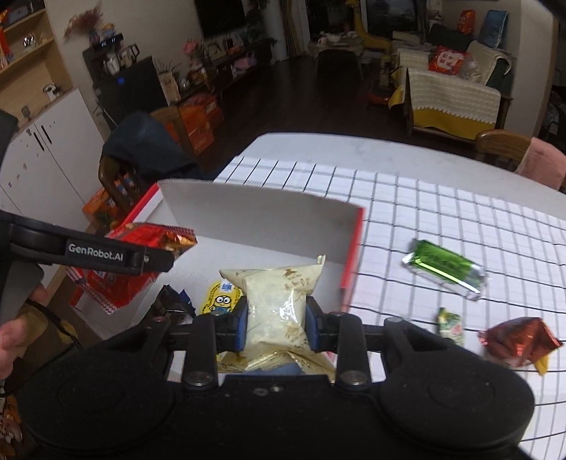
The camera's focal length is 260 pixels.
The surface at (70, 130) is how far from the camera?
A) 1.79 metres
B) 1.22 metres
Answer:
B) 1.22 metres
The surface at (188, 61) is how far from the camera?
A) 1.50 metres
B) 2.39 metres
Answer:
B) 2.39 metres
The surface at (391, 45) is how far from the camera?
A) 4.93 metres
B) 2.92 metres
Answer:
B) 2.92 metres
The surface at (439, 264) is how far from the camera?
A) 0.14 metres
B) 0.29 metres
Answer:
B) 0.29 metres
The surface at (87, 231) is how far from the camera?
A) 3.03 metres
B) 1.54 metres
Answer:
B) 1.54 metres
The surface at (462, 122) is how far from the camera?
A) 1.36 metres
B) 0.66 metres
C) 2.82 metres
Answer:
A) 1.36 metres
